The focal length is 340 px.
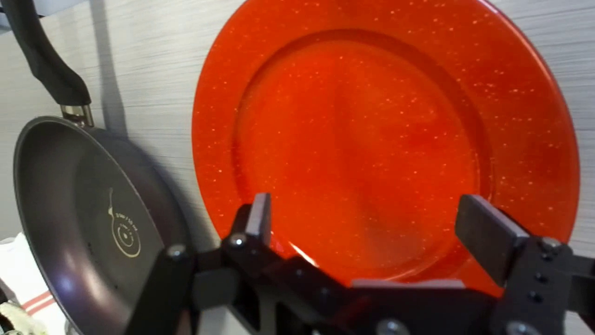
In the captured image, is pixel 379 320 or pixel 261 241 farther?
pixel 261 241

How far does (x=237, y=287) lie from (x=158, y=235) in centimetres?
20.7

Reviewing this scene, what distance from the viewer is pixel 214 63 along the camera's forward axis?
10.32 inches

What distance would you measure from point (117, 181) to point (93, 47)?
154 mm

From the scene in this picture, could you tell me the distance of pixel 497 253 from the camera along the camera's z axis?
129 millimetres

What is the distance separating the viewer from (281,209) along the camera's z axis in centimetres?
28.5

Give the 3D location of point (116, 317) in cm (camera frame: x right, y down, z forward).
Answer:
(-24.8, 20.5, 46.8)

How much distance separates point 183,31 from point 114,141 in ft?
0.43

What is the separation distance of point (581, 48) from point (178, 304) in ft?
0.67

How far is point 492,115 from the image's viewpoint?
18.2cm

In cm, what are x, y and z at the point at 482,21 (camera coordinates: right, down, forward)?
(9.1, -7.2, 16.7)

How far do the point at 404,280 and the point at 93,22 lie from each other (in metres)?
0.40

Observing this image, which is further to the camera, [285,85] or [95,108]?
[95,108]

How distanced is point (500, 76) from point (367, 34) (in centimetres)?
7.7

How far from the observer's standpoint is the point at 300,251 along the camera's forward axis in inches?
11.19

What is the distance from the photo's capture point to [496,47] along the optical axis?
0.553 feet

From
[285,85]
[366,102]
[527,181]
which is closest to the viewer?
[527,181]

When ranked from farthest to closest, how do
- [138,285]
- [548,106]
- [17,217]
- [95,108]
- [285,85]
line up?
[17,217]
[138,285]
[95,108]
[285,85]
[548,106]

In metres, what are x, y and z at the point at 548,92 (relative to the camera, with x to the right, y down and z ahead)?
(0.117, -0.035, 0.159)

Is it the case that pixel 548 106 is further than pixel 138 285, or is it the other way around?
pixel 138 285

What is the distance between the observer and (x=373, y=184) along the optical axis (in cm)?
23.6

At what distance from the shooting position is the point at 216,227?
0.31 meters

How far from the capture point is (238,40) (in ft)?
0.81
